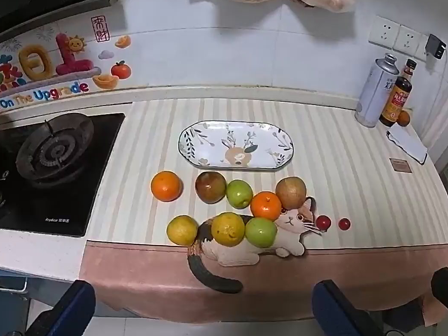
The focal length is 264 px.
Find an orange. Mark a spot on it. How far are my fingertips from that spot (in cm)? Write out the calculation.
Where the fingertips would meet: at (203, 273), depth ≈ 13.1 cm
Orange: at (166, 186), depth ≈ 53.3 cm
Forward = object depth − fingertip depth = 53.3 − 13.1 = 40.2 cm
Right of the fingertips ≈ -7.8 cm
Down from the fingertips ≈ -7.3 cm
Straight-line distance = √(forward² + right² + down²) = √(40.2² + (-7.8)² + (-7.3)²) = 41.6 cm
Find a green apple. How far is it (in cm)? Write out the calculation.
Pixel: (239, 193)
Opposite edges: (226, 190), (251, 199)
Apparent size = √((251 − 226)² + (199 − 190)²) = 27 px
Physical size ≈ 5.4 cm
Depth = focal length × physical size ÷ apparent size = 264 × 5.4 ÷ 27 = 52.8 cm
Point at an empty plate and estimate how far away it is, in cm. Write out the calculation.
Pixel: (281, 146)
Opposite edges: (178, 144), (292, 146)
Apparent size = √((292 − 178)² + (146 − 144)²) = 114 px
Physical size ≈ 28.2 cm
Depth = focal length × physical size ÷ apparent size = 264 × 28.2 ÷ 114 = 65.3 cm
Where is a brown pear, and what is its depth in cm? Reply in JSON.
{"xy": [292, 192], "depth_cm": 51.2}
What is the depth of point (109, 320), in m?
1.150
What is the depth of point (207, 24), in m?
0.557
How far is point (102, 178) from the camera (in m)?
0.610
